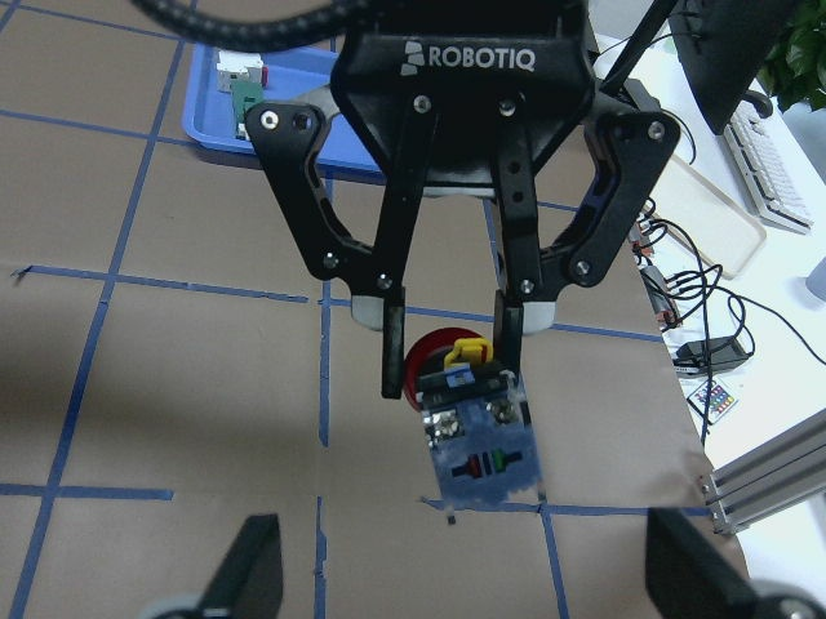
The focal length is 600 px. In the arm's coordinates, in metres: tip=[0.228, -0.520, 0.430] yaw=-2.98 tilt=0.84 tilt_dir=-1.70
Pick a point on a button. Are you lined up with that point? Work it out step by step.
Button: at (478, 432)
Going straight down, the gripper lands: below the picture
Offset right in the picture: about 0.006 m
Offset up in the picture: about 0.027 m
Picture right, in the arm's axes = (cos(yaw), sin(yaw)) = (cos(-2.98), sin(-2.98)) = (-0.987, -0.161)
Picture up, in the arm's axes = (-sin(yaw), cos(yaw)) = (0.161, -0.987)
Move = offset right * picture right + offset up * picture up = 0.006 * (-0.987, -0.161) + 0.027 * (0.161, -0.987) = (-0.002, -0.028) m
Goal = tip + move = (0.228, -0.520) + (-0.002, -0.028) = (0.226, -0.548) m
Length of the move = sqrt((-0.002)^2 + (-0.028)^2) = 0.028 m
Lined up (within 0.02 m)? 0.028 >= 0.02, so no
